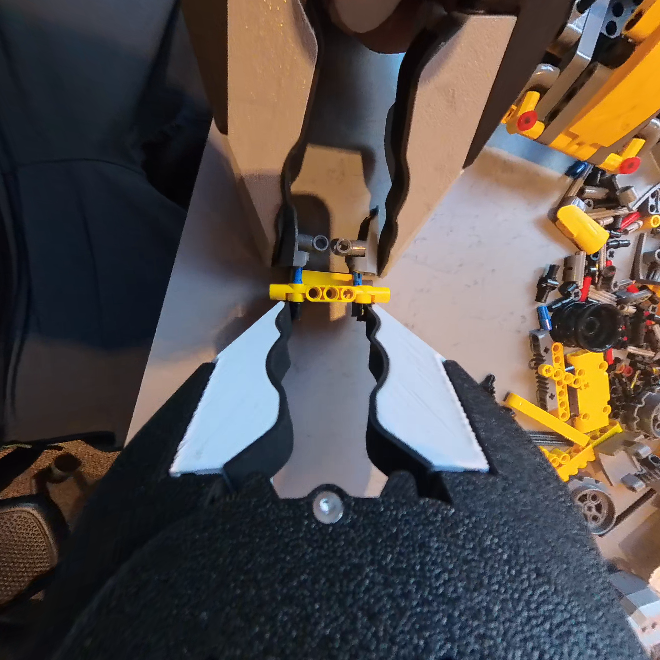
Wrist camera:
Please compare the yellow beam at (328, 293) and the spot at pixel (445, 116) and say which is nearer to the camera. spot at pixel (445, 116)
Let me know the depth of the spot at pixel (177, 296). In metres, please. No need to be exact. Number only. 0.15
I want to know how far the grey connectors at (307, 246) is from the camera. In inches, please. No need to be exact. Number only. 5
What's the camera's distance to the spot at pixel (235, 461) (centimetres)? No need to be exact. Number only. 6
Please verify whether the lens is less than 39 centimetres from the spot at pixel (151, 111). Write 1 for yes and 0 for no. 1
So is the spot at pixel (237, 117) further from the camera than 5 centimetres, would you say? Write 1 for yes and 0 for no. 1
